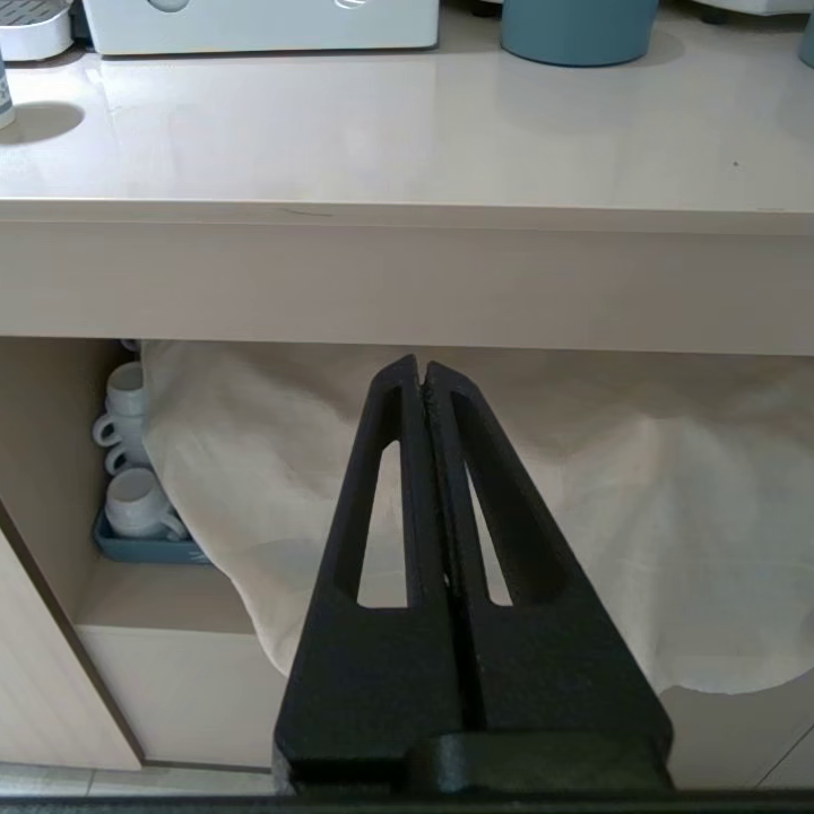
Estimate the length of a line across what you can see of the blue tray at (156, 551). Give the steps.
Real span: about 12.0 cm
Opposite edges: (94, 531), (193, 563)
Span in the image = sqrt((193 - 94)^2 + (563 - 531)^2) = 104 px
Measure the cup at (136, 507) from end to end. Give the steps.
Real span: about 8.3 cm
Opposite edges: (117, 473), (154, 537)
Span in the image = sqrt((154 - 117)^2 + (537 - 473)^2) = 74 px
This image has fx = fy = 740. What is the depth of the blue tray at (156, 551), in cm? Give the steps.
Depth = focal length * real span / span in the image = 740 * 12.0 / 104 = 85.4 cm
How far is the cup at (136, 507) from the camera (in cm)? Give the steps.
Depth = focal length * real span / span in the image = 740 * 8.3 / 74 = 83.0 cm
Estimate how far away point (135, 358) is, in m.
0.882
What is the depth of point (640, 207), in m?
0.418
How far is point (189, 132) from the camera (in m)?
0.507
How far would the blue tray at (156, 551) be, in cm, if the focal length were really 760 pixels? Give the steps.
Depth = focal length * real span / span in the image = 760 * 12.0 / 104 = 87.7 cm
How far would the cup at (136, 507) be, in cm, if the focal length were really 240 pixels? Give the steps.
Depth = focal length * real span / span in the image = 240 * 8.3 / 74 = 26.9 cm
